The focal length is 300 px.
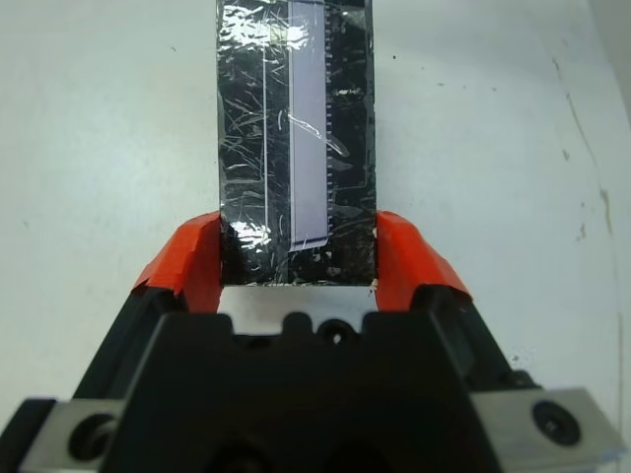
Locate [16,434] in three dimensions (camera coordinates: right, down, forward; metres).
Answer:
(-0.048, 0.032, 0.049)

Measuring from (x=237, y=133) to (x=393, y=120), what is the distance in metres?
0.100

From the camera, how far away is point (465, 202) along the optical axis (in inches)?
6.43

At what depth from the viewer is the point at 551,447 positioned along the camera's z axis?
4.4cm

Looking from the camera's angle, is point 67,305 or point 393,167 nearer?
point 67,305

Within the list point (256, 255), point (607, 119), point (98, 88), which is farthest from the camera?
point (607, 119)

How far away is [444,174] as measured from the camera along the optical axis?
0.543 feet

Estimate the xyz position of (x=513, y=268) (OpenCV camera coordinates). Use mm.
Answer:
(116, 11, 158)

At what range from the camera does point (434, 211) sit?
0.159m

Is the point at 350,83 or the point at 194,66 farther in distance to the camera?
the point at 194,66

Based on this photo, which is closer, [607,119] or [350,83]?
[350,83]

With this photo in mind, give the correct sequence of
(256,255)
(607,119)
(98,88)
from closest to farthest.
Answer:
(256,255)
(98,88)
(607,119)

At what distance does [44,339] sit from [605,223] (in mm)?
299

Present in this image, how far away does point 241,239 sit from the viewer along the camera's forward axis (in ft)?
0.366

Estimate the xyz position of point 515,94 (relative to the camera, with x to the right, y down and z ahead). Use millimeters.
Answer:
(140, -98, 188)

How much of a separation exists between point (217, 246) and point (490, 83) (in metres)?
0.200

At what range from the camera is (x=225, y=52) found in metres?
0.114

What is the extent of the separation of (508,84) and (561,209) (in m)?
0.086

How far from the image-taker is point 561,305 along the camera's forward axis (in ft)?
0.515

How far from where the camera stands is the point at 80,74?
5.73 inches

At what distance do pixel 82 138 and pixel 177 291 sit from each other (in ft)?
0.365

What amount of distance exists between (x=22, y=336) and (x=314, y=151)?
0.138 meters

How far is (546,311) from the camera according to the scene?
0.155 metres
